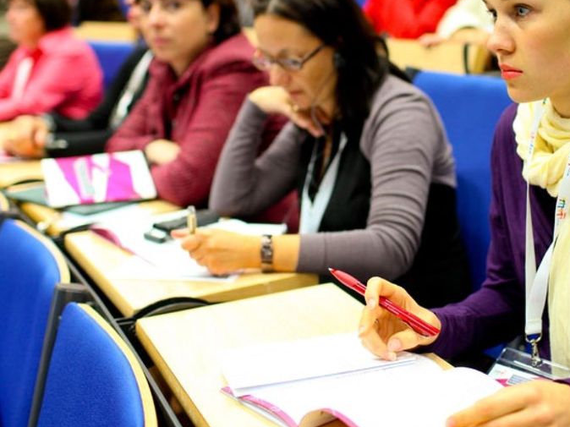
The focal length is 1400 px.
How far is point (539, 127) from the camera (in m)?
1.588
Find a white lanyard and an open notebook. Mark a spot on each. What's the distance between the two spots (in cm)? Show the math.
White lanyard: at (562, 209), depth ≈ 154.8 cm
Open notebook: at (351, 388), depth ≈ 143.7 cm
Gap across the image ≈ 29.7 cm
Depth gap = 154.8 - 143.7 = 11.1 cm
Distance = √(gap across the image² + depth gap²) = √(29.7² + 11.1²) = 31.7 cm
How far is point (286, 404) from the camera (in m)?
1.431
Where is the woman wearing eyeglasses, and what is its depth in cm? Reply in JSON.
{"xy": [337, 154], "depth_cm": 210.2}
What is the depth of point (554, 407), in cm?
136.7
